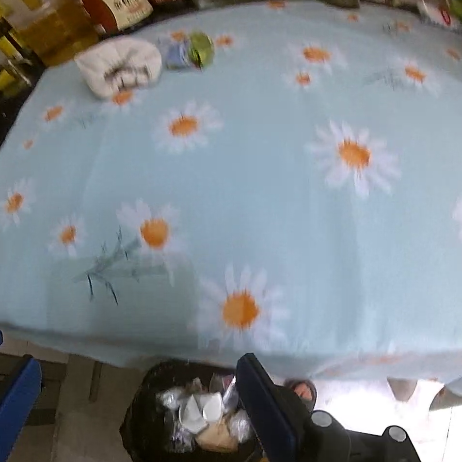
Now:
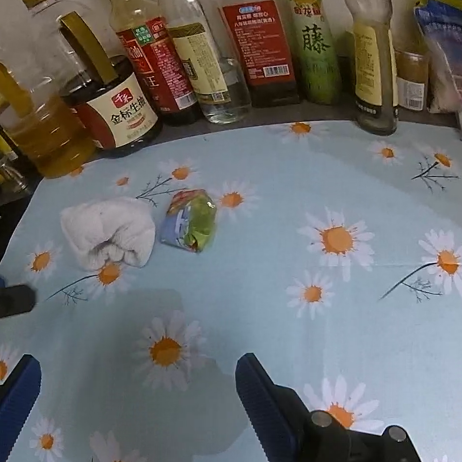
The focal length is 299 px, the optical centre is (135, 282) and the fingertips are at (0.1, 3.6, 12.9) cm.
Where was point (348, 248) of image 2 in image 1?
[327, 59]
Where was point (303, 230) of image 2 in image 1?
[287, 51]
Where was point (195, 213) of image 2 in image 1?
[196, 37]
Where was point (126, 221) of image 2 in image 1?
[137, 46]
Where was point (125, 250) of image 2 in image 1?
[137, 71]
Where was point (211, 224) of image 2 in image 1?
[210, 47]
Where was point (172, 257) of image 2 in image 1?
[178, 76]
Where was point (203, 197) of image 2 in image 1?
[200, 34]
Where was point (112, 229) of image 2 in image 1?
[125, 51]
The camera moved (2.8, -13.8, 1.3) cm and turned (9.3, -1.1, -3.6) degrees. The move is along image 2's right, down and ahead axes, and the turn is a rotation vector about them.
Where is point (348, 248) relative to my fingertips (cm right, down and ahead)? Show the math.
Match in image 1: (327, 59)
Lens distortion: too large to triangulate
Depth ~ 18.5 cm
Right of the camera ~ 16.3 cm
Down from the camera ~ -2.6 cm
From the fingertips = (right, down, depth) - fingertips = (16.3, -2.6, 18.5) - (0.1, 3.6, 12.9) = (16.2, -6.2, 5.6) cm
Would closing now pinch that exact spot? no
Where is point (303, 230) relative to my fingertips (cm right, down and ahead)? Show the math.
Match in image 1: (287, 51)
Lens distortion: too large to triangulate
Depth ~ 21.1 cm
Right of the camera ~ 13.5 cm
Down from the camera ~ -4.2 cm
From the fingertips = (right, down, depth) - fingertips = (13.5, -4.2, 21.1) - (0.1, 3.6, 12.9) = (13.4, -7.8, 8.2) cm
Would closing now pinch that exact spot? no
